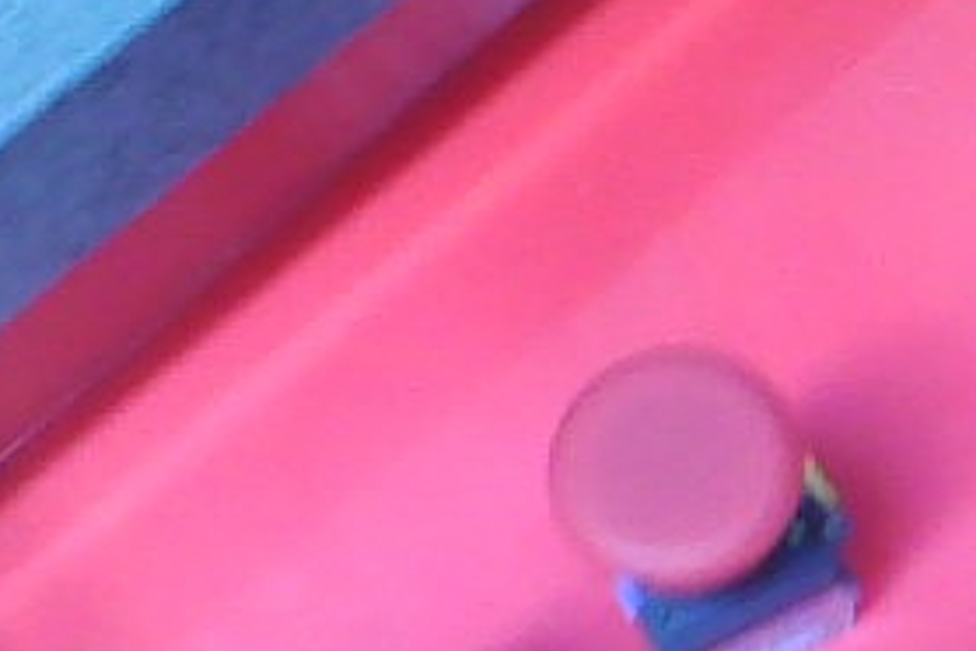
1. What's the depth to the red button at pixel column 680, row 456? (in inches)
roughly 10.1 in
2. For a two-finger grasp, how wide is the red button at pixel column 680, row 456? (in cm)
roughly 3.7 cm
